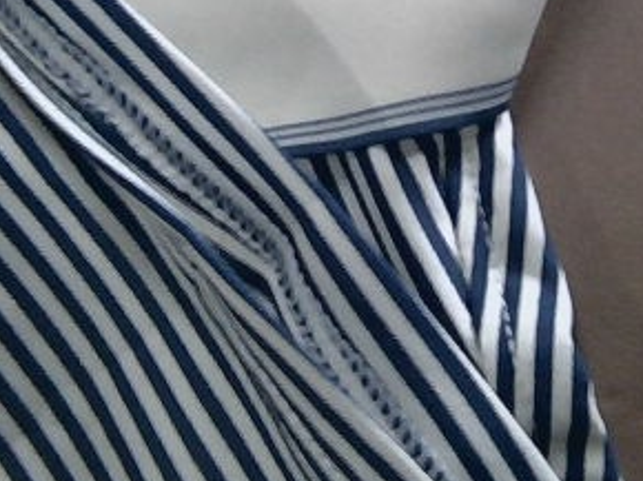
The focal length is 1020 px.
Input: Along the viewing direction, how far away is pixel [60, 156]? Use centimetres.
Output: 19.2cm
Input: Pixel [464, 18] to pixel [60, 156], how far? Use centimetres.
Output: 7.8cm
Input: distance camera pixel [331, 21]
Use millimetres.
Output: 184mm
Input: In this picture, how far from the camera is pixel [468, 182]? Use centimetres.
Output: 18.0cm
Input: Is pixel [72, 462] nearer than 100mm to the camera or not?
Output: Nope
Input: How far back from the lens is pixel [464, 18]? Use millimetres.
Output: 179mm
